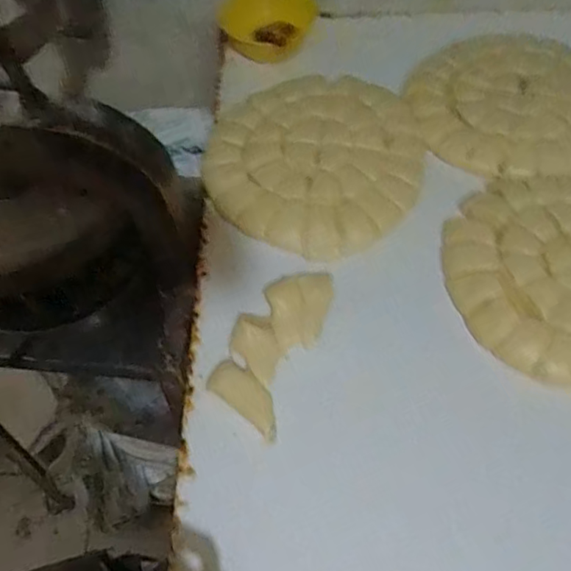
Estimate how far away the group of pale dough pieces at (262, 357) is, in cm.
66.0
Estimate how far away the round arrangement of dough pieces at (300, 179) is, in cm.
78.9
